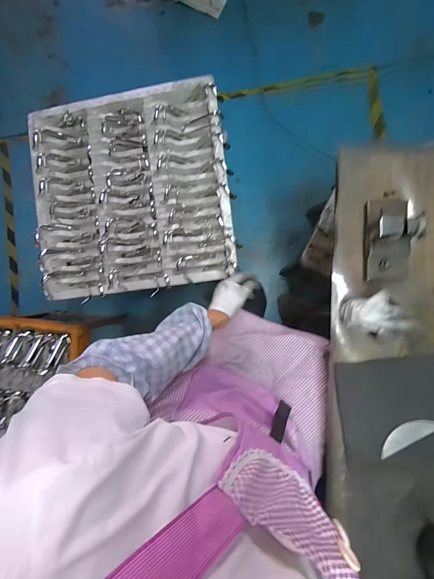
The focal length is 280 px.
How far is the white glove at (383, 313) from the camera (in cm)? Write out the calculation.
Opposite edges: (341, 321), (406, 309)
Real span ≈ 10.3 cm
Span in pixels = √((406 - 341)² + (321 - 309)²) = 66 px
Depth = focal length × real span / span in pixels = 280 × 10.3 / 66 = 43.7 cm
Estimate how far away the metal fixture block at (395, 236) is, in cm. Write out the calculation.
Opposite edges: (395, 199), (395, 282)
Real span ≈ 13.0 cm
Span in pixels = 282 - 199 = 83 px
Depth = focal length × real span / span in pixels = 280 × 13.0 / 83 = 43.9 cm
